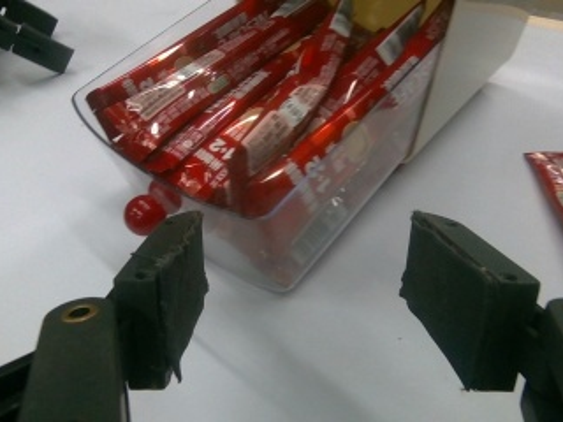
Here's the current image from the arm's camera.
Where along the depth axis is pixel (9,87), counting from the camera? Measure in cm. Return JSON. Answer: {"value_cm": 30.1}
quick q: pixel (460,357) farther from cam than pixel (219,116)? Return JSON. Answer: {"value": false}
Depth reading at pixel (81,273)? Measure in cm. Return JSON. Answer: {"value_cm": 17.7}
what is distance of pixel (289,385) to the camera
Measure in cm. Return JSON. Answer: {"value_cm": 14.1}
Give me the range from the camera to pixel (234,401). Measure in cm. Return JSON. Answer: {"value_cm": 13.7}
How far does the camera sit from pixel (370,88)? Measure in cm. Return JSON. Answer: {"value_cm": 15.1}
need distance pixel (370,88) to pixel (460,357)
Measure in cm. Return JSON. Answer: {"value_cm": 10.7}
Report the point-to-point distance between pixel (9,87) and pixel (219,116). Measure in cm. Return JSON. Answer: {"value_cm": 23.0}
